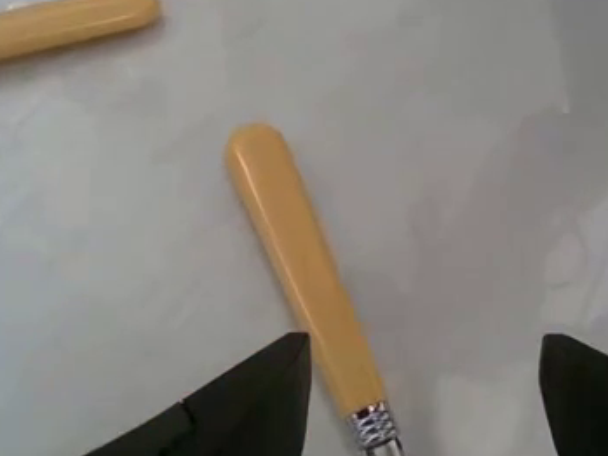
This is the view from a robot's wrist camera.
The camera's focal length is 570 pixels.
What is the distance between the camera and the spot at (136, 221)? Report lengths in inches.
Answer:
Looks like 7.0 inches.
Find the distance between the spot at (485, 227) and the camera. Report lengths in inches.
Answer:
Roughly 7.0 inches from the viewpoint.
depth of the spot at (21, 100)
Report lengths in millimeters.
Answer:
196 millimeters, roughly.
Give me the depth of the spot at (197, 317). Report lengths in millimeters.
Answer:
The depth is 163 millimeters.
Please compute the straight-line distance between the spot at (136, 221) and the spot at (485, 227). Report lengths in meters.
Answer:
Close to 0.109 meters.
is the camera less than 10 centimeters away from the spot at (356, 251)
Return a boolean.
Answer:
False
